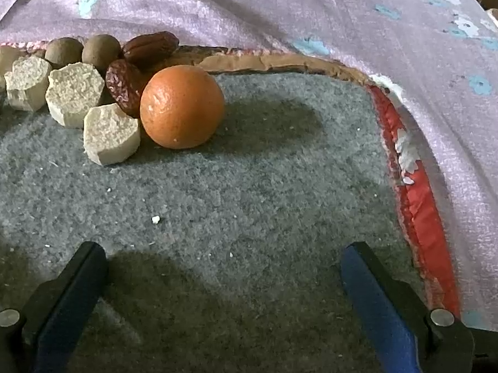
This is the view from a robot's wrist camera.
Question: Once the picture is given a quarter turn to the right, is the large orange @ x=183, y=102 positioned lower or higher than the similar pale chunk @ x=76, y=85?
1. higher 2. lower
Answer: 2

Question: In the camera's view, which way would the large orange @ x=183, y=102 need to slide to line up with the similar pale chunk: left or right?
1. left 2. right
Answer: 1

